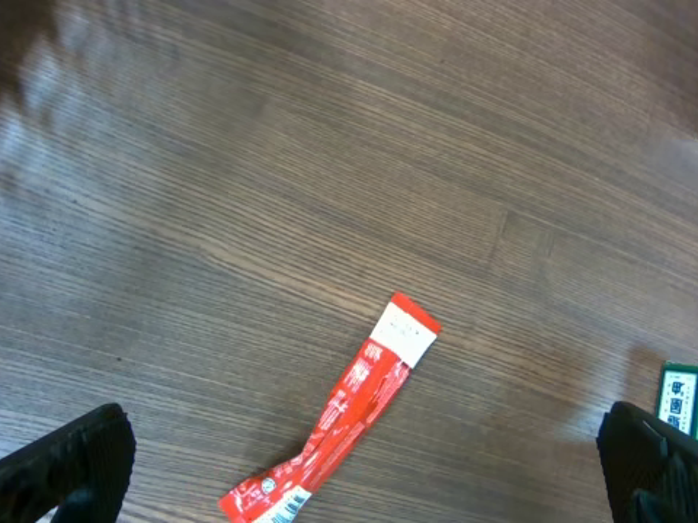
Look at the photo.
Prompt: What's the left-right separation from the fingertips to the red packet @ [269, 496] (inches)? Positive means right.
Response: -2.0

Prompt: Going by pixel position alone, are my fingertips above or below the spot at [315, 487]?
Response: above

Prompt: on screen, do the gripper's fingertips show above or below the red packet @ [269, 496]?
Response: above

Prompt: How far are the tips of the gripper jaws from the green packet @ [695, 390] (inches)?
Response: 11.5

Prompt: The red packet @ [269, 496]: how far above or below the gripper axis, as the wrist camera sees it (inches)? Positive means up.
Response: -5.5

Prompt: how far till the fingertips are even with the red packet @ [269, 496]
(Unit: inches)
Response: 3.6

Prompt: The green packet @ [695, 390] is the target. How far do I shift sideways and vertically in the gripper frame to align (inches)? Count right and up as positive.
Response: 8.1, -5.1

